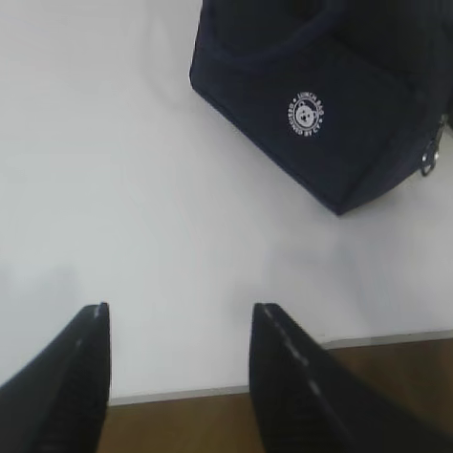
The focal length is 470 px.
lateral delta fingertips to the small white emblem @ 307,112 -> 9.2 centimetres right.
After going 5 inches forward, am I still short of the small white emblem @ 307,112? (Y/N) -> Y.
